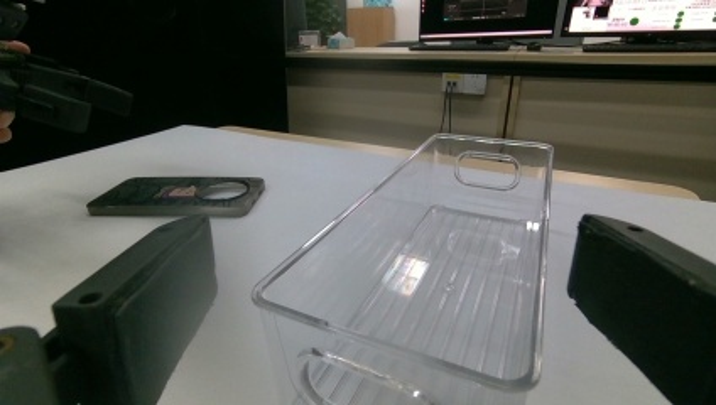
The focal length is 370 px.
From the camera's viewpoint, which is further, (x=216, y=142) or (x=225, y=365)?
(x=216, y=142)

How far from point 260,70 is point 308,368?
4.871ft

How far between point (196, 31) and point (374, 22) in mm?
3057

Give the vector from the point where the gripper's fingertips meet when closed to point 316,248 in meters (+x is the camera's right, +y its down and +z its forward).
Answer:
(-0.028, 0.016, 0.059)

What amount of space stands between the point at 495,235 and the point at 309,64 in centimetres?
142.7

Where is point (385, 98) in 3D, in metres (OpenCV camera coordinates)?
(0.126, -0.455, 1.626)

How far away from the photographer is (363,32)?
4.227 metres

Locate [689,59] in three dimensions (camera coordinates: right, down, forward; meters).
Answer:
(0.804, -0.343, 0.883)

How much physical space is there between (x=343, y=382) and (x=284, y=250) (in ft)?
0.486

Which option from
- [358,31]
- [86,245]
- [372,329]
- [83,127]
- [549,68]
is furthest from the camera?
[358,31]

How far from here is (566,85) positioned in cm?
131.4

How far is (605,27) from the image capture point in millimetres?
1439

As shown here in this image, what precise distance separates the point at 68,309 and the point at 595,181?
544 mm

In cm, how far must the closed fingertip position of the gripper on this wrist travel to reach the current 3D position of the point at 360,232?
10.2

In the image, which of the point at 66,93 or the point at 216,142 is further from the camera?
the point at 216,142

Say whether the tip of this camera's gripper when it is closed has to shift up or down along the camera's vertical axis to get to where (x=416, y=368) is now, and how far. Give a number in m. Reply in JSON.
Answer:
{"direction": "down", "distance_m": 0.043}

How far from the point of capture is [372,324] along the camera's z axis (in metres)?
0.219

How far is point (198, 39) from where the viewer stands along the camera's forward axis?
1.536 meters

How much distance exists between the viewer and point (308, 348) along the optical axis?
13.0 centimetres

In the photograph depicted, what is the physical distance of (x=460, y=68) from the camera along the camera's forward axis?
1240 mm

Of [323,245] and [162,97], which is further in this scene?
[162,97]

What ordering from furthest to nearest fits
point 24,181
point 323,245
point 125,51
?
point 125,51, point 24,181, point 323,245

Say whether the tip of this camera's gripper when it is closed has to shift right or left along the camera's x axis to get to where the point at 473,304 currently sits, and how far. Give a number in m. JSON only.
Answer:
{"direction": "right", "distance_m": 0.066}

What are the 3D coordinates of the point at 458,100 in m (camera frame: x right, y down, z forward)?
(0.412, -0.412, 1.494)

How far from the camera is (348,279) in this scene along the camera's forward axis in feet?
0.691

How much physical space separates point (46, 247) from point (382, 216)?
0.291m

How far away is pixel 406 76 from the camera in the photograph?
5.070 ft
